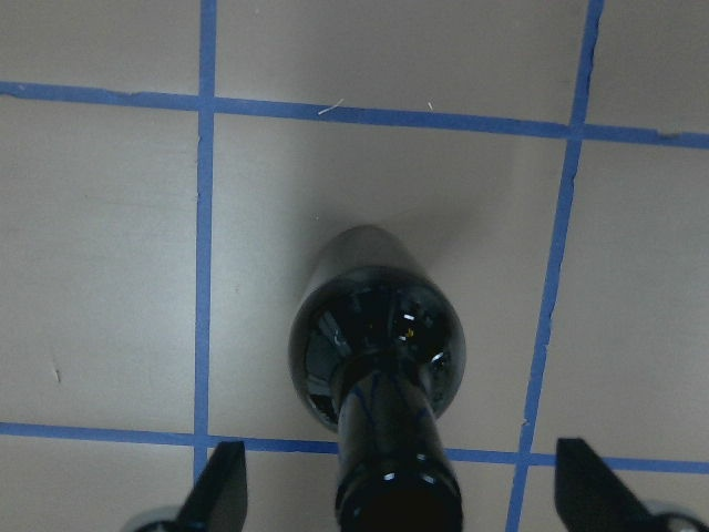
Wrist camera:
Could you work out the full three-part move from my fingertips to the bottle at (378, 344)?

Getting the fingertips onto the bottle at (378, 344) requires moving 1 cm to the left, 3 cm up and 2 cm forward.

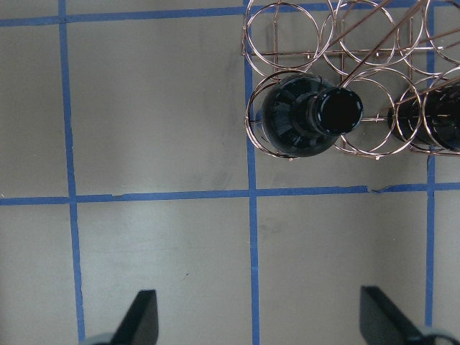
Could you work out the full three-part move from my fingertips to the bottle at (307, 111)?

Getting the fingertips onto the bottle at (307, 111) requires moving 3 cm to the right, 9 cm up and 5 cm forward.

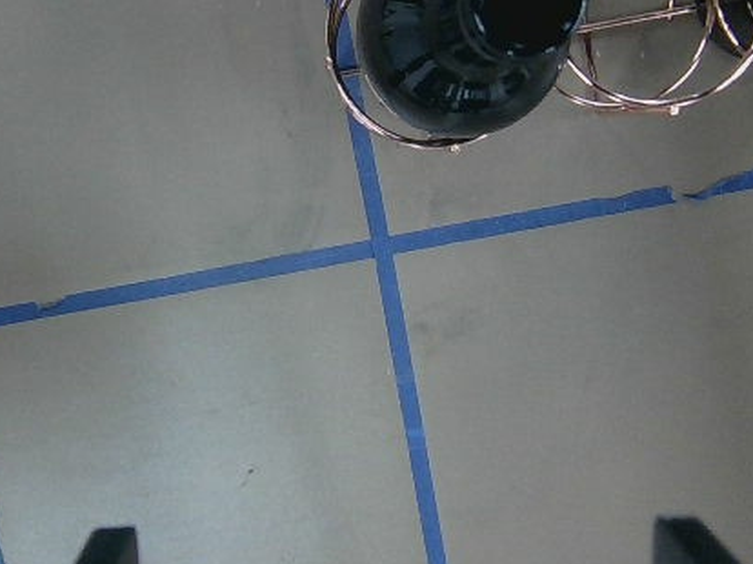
Could you work out the full three-part move from my fingertips to the bottle at (471, 11)?

Getting the fingertips onto the bottle at (471, 11) requires moving 2 cm to the right, 10 cm up and 4 cm forward.

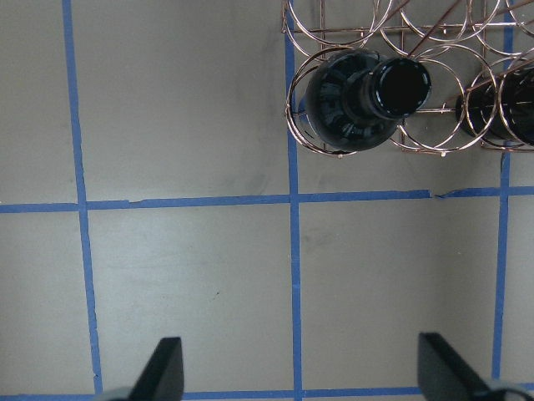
Could you work out the full three-part move from my fingertips to the bottle at (349, 119)?

Getting the fingertips onto the bottle at (349, 119) requires moving 4 cm to the right, 10 cm up and 10 cm forward.

